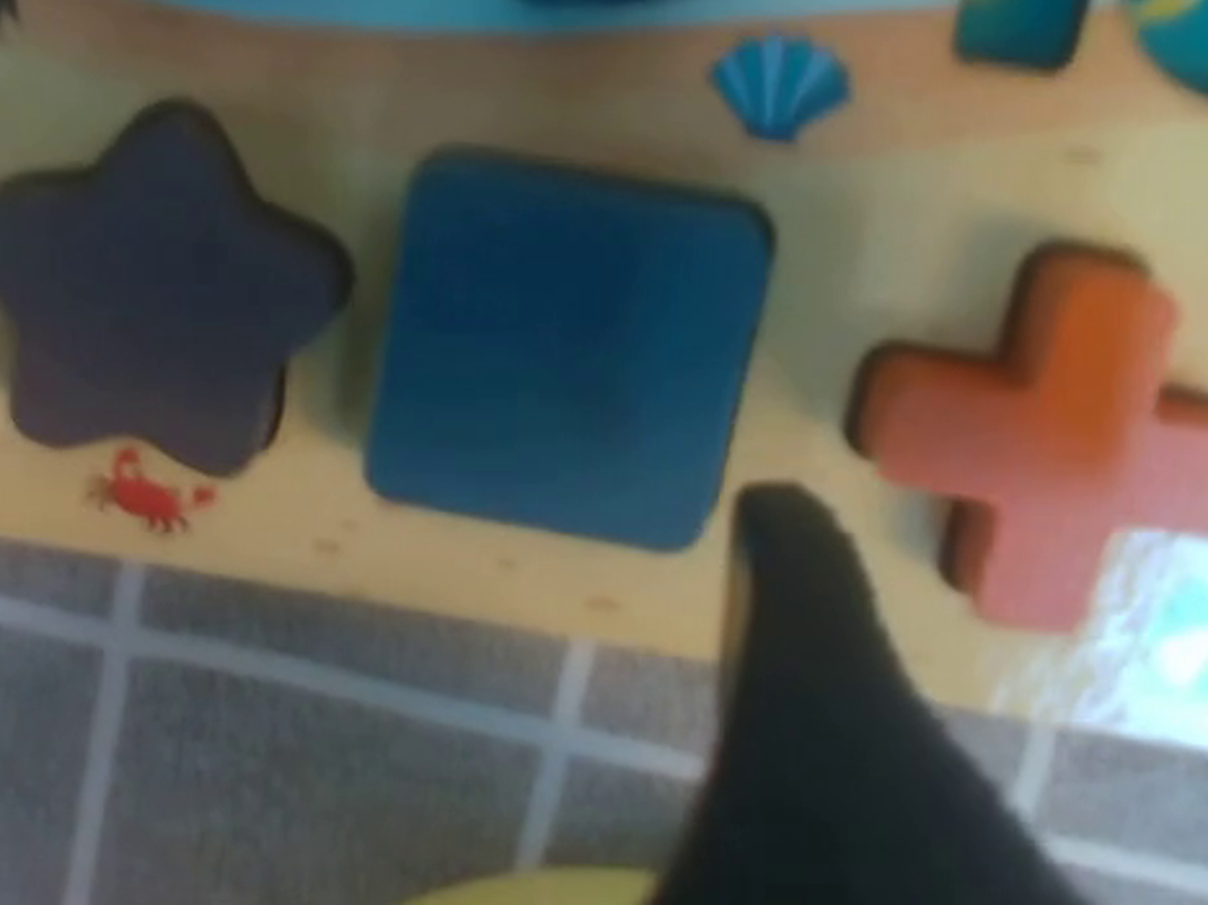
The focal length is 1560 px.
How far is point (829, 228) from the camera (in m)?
0.14
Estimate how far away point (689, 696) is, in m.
0.16
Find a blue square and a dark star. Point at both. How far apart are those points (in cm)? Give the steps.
Blue square: pixel (575, 311), depth ≈ 14.1 cm
Dark star: pixel (161, 296), depth ≈ 14.3 cm
Gap across the image ≈ 3.8 cm
Depth gap = 14.3 − 14.1 = 0.2 cm
Straight-line distance = √(gap across the image² + depth gap²) = √(3.8² + 0.2²) = 3.8 cm
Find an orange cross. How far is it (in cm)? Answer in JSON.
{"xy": [1064, 446], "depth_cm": 14.3}
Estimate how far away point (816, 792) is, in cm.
7.3
